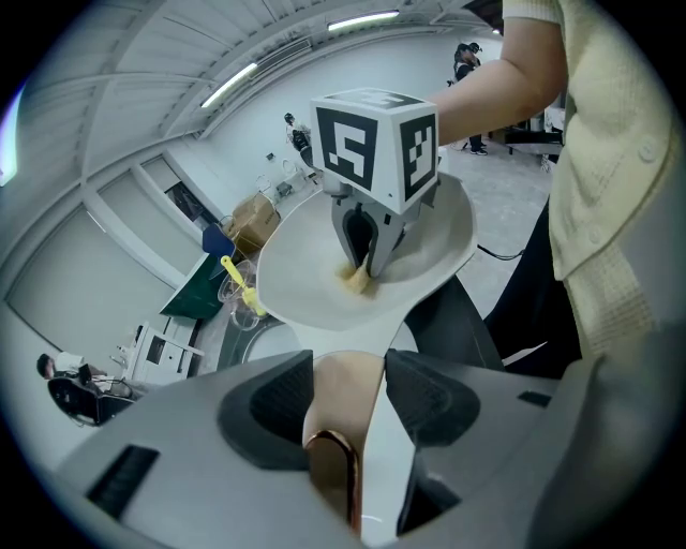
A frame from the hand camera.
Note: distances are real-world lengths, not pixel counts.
- direct distance pixel (236, 159)–pixel (302, 181): 194 cm
- direct distance pixel (348, 157)–pixel (240, 191): 506 cm
- direct distance pixel (352, 199)–pixel (285, 297): 15 cm
- depth reading for pixel (491, 224): 106 cm
- depth order pixel (285, 297) vs pixel (236, 159) - farther: pixel (236, 159)
- pixel (348, 157) range from camera: 10 cm
- pixel (302, 181) distance from lens: 372 cm
